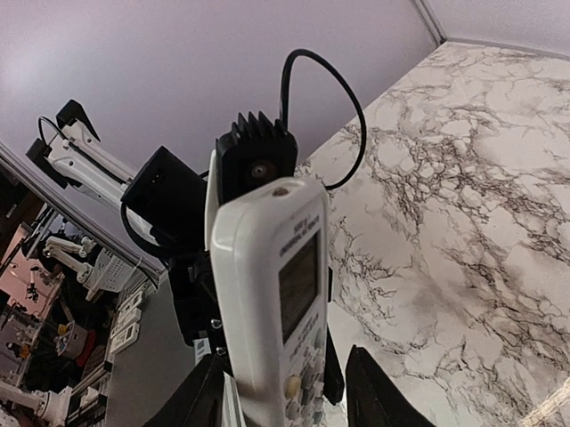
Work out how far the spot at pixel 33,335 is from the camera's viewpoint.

The camera is 208.7 centimeters from the spot at pixel 33,335.

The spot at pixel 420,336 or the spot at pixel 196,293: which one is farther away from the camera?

The more distant is the spot at pixel 420,336.

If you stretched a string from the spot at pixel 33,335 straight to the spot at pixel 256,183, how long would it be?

323.4 centimeters or so.

